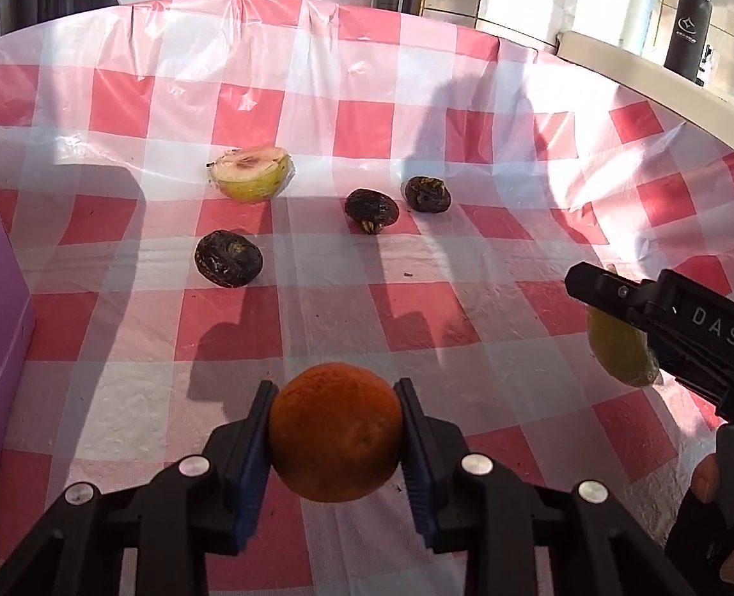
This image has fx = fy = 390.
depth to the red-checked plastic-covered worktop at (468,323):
23.7 cm
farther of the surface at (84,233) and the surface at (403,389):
the surface at (84,233)
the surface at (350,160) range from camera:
35.3 cm
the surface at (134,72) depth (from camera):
23.5 cm
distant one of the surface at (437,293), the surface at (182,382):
the surface at (437,293)
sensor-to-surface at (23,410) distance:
13.4 cm
